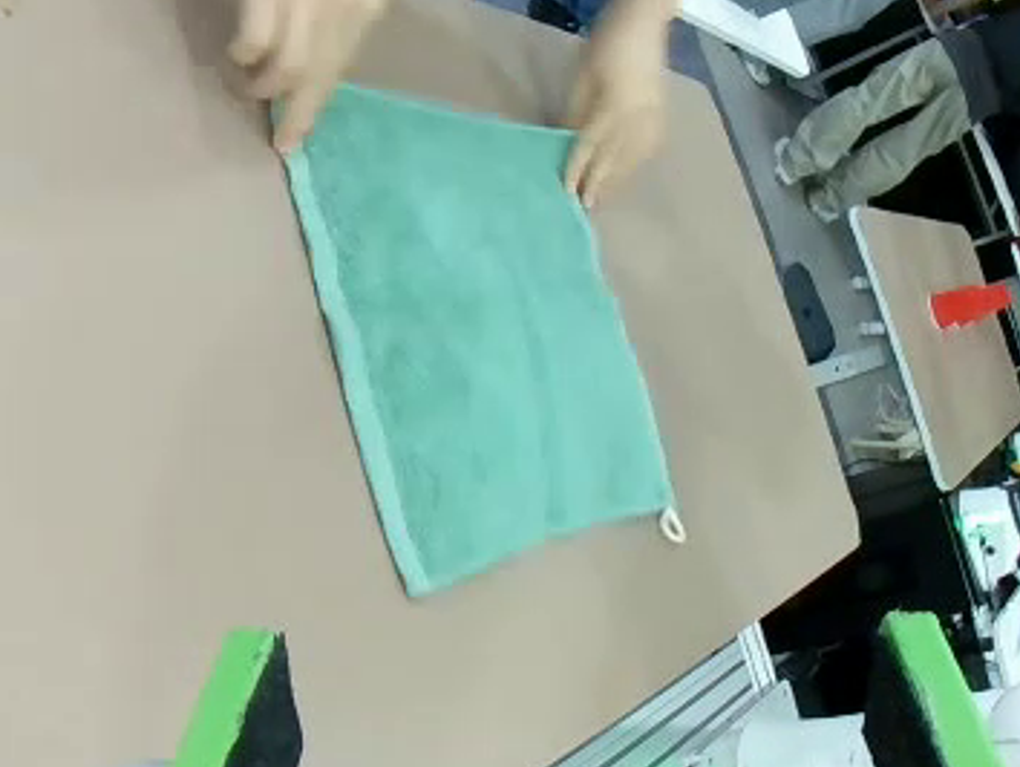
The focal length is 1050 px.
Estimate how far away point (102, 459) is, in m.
0.452
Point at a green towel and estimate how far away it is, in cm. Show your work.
Pixel: (491, 379)
Endpoints: (419, 100), (535, 544)
Size in pixels = sqrt((535 - 419)**2 + (544 - 100)**2) = 459 px
Actual size ~ 33.0 cm
Distance = focal length * actual size / size in pixels = 1050 * 33.0 / 459 = 75.5 cm
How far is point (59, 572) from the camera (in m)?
0.415
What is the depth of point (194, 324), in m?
0.523
